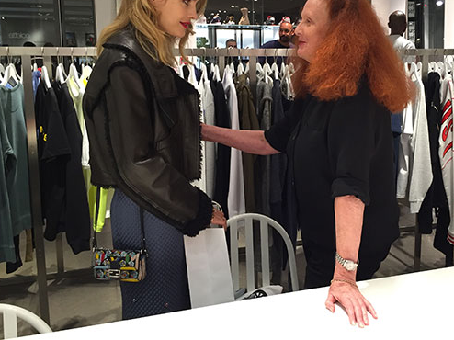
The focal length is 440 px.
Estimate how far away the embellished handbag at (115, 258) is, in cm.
130.0
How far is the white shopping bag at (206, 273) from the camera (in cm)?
135.7
